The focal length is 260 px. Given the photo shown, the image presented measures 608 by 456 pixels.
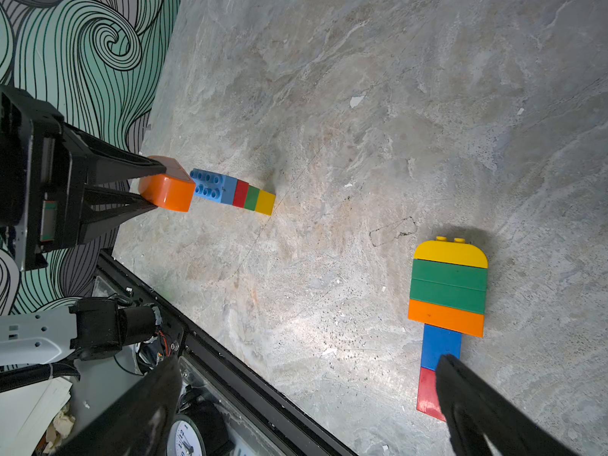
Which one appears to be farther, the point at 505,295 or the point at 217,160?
the point at 217,160

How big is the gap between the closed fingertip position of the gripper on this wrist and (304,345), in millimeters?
274

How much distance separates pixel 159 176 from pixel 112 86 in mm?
566

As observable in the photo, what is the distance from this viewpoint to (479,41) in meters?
0.288

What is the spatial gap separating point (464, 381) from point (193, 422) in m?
0.427

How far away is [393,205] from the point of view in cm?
31.4

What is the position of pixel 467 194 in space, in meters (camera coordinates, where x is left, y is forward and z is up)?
(-0.176, 0.277, 0.033)

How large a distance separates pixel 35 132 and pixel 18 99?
33 millimetres

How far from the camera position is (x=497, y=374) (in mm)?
246

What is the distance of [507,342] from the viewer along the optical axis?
0.804ft

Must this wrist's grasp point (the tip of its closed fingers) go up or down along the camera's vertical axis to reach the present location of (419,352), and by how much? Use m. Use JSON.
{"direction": "down", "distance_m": 0.077}

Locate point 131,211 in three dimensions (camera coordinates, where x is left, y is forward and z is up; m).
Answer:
(0.155, 0.229, 0.014)

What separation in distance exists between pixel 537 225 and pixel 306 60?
37.2 centimetres

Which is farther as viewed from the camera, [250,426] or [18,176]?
[250,426]

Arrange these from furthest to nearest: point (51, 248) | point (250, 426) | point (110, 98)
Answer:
point (110, 98), point (250, 426), point (51, 248)

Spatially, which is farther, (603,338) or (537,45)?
(537,45)

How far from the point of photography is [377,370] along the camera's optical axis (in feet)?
0.986

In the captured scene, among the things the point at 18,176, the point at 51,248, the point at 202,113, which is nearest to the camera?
the point at 18,176

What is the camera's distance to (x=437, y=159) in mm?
296

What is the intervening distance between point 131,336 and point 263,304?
26.5 centimetres

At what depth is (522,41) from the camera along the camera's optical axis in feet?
0.878

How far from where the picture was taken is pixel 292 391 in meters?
0.352

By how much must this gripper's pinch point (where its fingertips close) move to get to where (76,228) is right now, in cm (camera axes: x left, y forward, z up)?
(16.5, 8.9, 4.9)

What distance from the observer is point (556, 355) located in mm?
228

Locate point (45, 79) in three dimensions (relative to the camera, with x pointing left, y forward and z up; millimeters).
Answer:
(541, 529, 289)

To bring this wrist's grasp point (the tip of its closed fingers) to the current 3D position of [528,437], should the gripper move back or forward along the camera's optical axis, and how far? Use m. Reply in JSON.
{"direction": "back", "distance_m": 0.034}

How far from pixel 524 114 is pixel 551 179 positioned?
68mm
